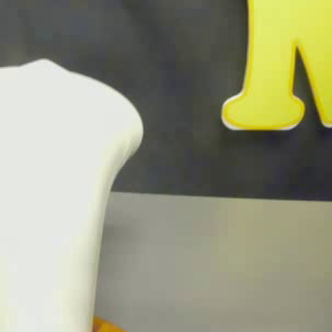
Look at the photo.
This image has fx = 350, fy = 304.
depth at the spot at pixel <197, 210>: 12.1 in.
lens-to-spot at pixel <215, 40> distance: 16.2 in.
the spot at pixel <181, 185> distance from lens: 20.2 in.
